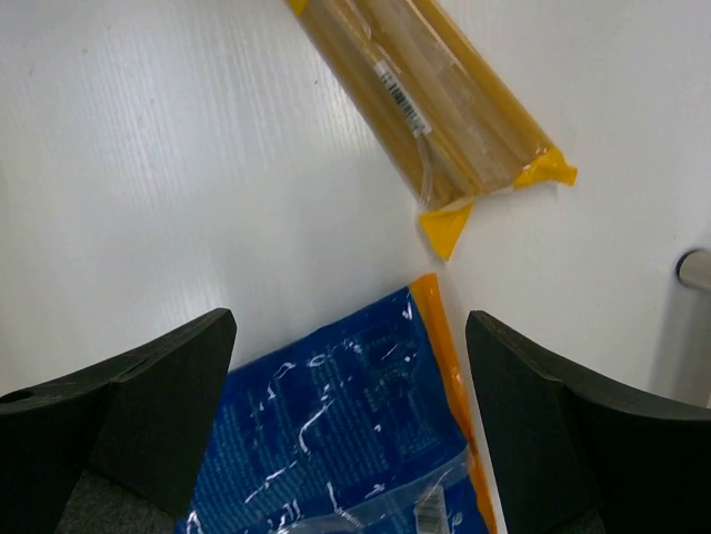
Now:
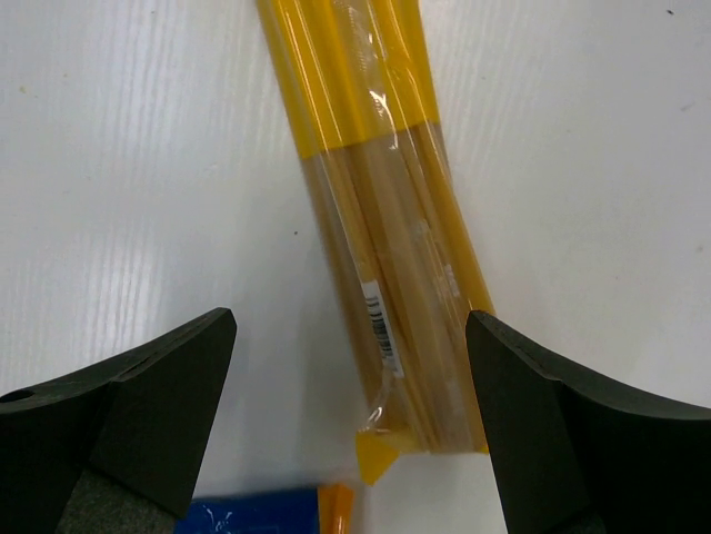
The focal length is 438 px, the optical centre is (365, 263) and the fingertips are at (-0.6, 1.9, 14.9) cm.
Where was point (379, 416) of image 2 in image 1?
[429, 199]
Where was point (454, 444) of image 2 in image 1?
[492, 177]
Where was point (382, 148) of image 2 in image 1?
out of view
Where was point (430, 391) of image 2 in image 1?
[456, 134]
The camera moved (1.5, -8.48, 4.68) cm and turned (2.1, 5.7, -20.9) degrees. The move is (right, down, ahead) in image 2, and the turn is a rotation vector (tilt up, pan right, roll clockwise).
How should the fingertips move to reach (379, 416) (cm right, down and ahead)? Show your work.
Match in image 1: (429, 199)
Lens distortion: small
Corrected for the turn = (429, 199) rotated by (-2.1, -5.7, 20.9) degrees = (401, 234)
Parallax in y = 234 - 416 = -182 px
Pixels from centre = 234 - 263 = -29 px
Depth = (focal length * move down - pixels from centre * move ahead) / parallax = (438 * (-8.48) - (-29) * 4.68) / (-182) = (-3714.24 - (-135.72)) / (-182) = -3578.52 / (-182) = 19.7 cm
Right of the camera = (x - centre x) * depth / focal length = (379 - 365) * 19.7 / 438 = 0.6 cm
Down from the camera = (y - centre y) * depth / focal length = (416 - 263) * 19.7 / 438 = 6.9 cm
From the fingertips = (right, down, depth) - fingertips = (0.6, 6.9, 19.7) - (-0.6, 1.9, 14.9) = (1.2, 5.0, 4.8) cm
If I closed now, would that point be between the fingertips? no
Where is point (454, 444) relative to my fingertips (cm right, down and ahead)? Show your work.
Match in image 1: (492, 177)
Lens distortion: small
Corrected for the turn = (492, 177) rotated by (-2.1, -5.7, 20.9) degrees = (465, 237)
Parallax in y = 237 - 444 = -207 px
Pixels from centre = 237 - 263 = -26 px
Depth = (focal length * move down - pixels from centre * move ahead) / parallax = (438 * (-8.48) - (-26) * 4.68) / (-207) = (-3714.24 - (-121.68)) / (-207) = -3592.56 / (-207) = 17.4 cm
Right of the camera = (x - centre x) * depth / focal length = (454 - 365) * 17.4 / 438 = 3.5 cm
Down from the camera = (y - centre y) * depth / focal length = (444 - 263) * 17.4 / 438 = 7.2 cm
From the fingertips = (right, down, depth) - fingertips = (3.5, 7.2, 17.4) - (-0.6, 1.9, 14.9) = (4.1, 5.3, 2.5) cm
If I closed now, would that point be between the fingertips? no
